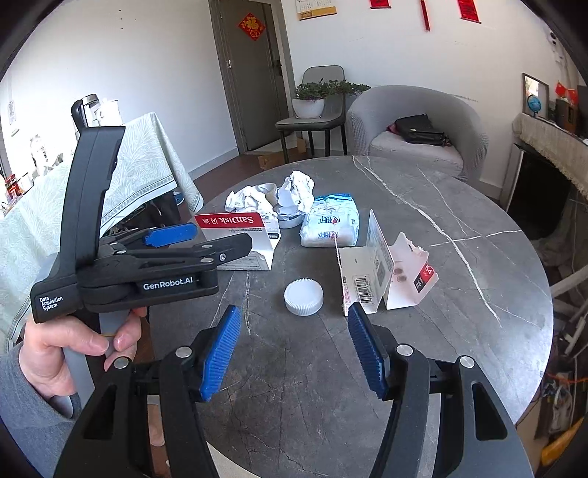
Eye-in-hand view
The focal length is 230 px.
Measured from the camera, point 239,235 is 16.6 cm away.
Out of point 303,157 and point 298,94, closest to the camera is point 298,94.
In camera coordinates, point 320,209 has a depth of 24.1 cm.
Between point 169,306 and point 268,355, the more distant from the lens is point 169,306.
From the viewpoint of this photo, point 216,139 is 207.9 cm away.
